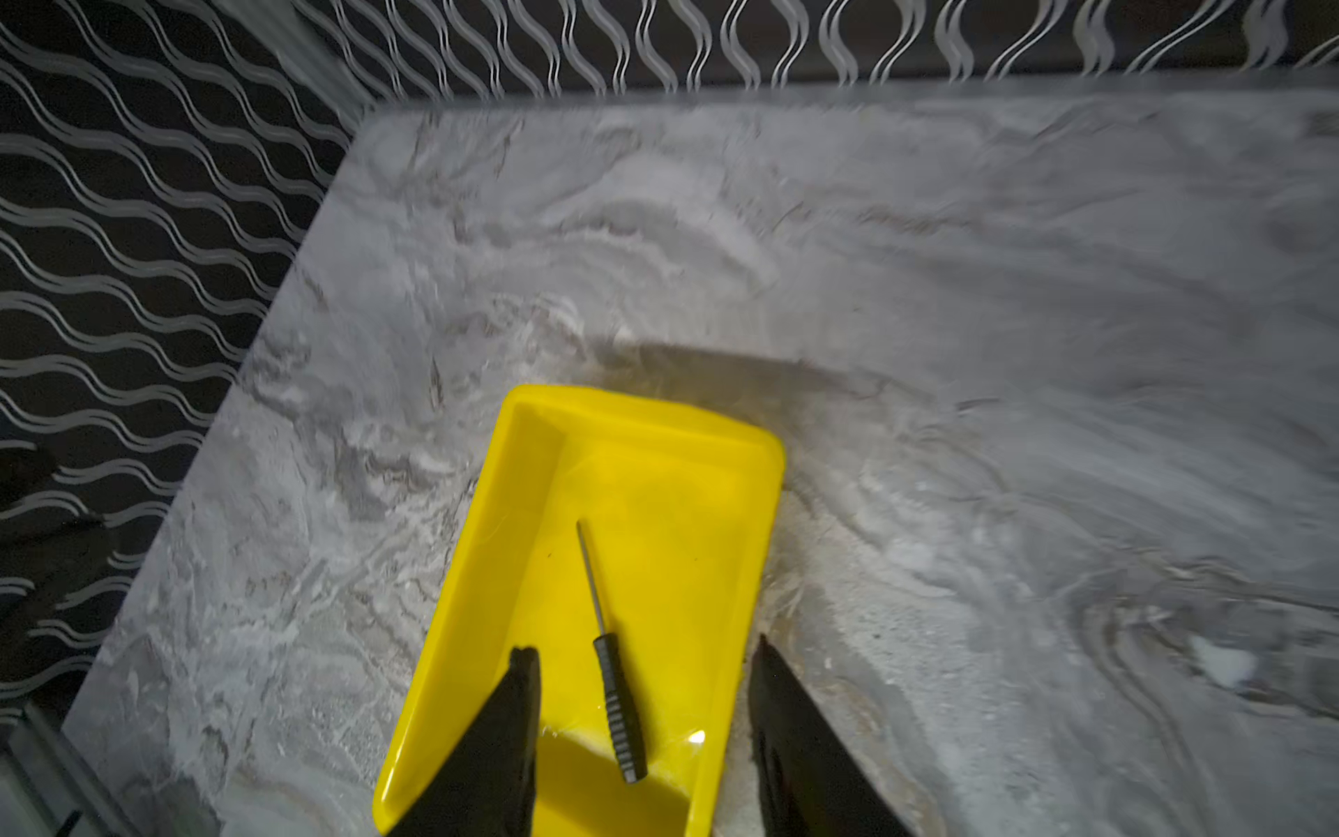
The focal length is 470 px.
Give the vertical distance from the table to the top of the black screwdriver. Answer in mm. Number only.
17
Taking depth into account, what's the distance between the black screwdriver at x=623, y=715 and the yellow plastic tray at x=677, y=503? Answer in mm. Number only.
125
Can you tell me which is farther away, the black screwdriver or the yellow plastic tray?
yellow plastic tray
